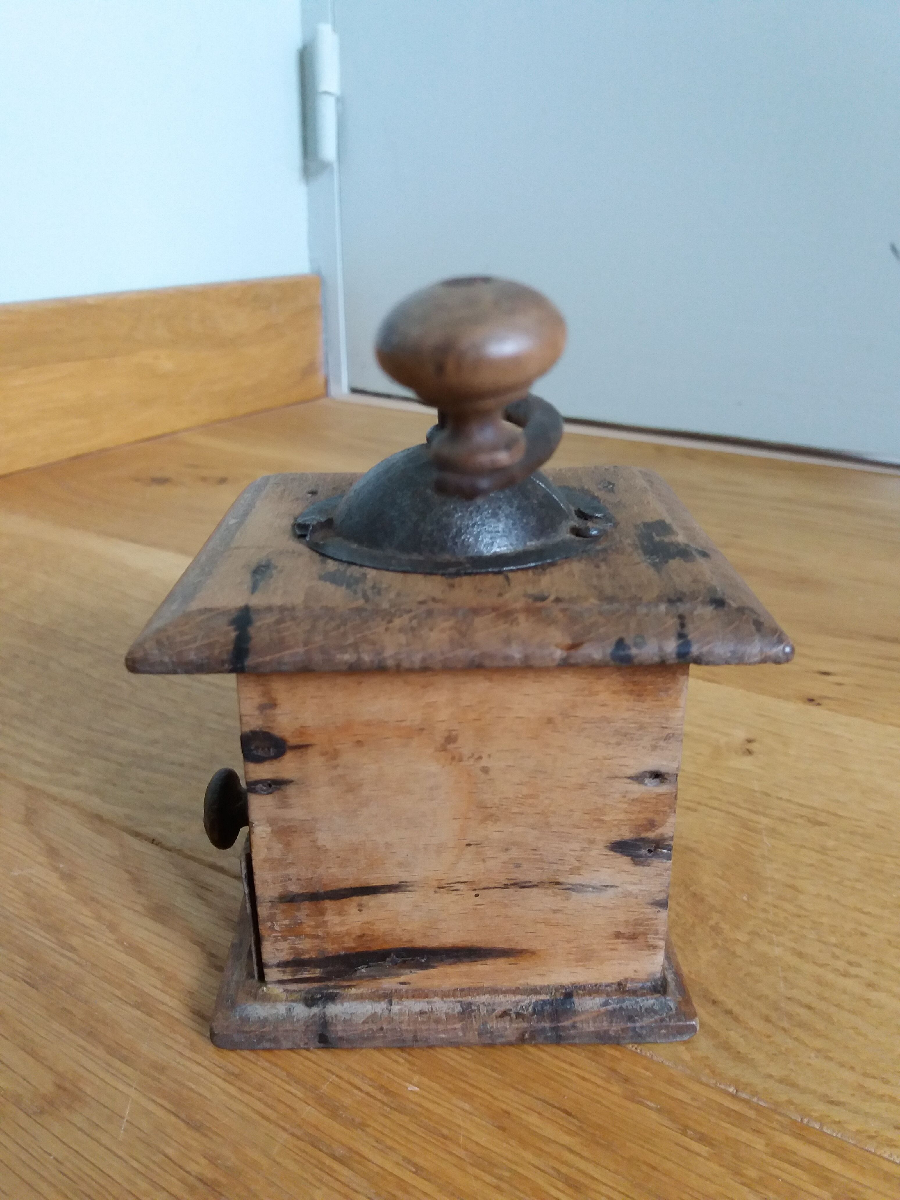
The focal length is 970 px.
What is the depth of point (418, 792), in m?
0.209
